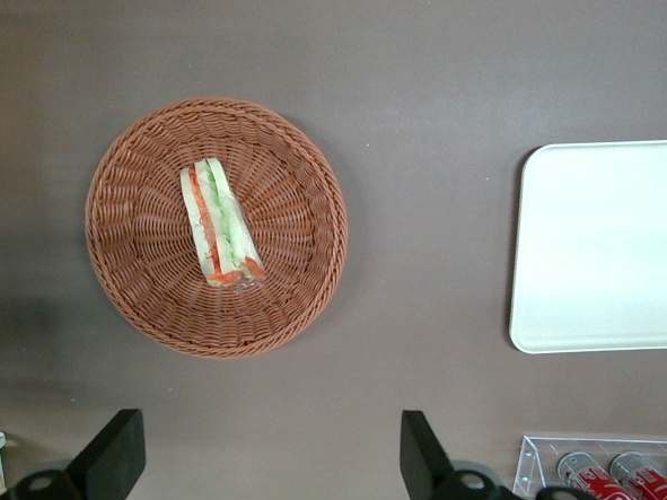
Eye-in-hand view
Operator: If the gripper closed right now aiming at the sandwich, on which side of the sandwich, from the camera's view, would the gripper close, right or left?
Robot: Right
Operator: Which edge of the image, left or right, is the sandwich closer to than the gripper is?
Robot: Left
Operator: Scanning the photo from its right edge to its left, does the centre come before or after the round reddish-brown basket at <138, 283>?
Robot: Before
